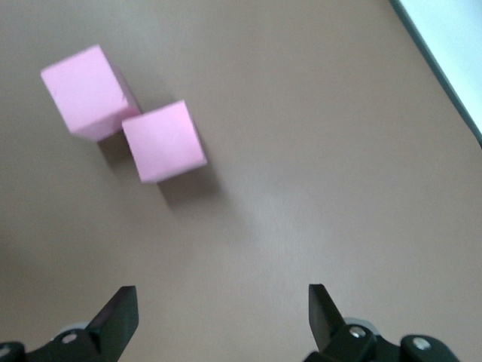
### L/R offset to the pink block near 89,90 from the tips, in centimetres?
The left/right displacement of the pink block near 89,90 relative to the tool tip is 13.0 centimeters left.

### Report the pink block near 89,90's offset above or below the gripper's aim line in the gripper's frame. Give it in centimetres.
The up/down move of the end effector in its own frame that lines it up with the pink block near 89,90 is 13.1 centimeters up.

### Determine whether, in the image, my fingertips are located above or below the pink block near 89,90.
In the image, the fingertips are below the pink block near 89,90.

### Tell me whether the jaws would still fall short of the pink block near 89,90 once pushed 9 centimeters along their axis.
Yes

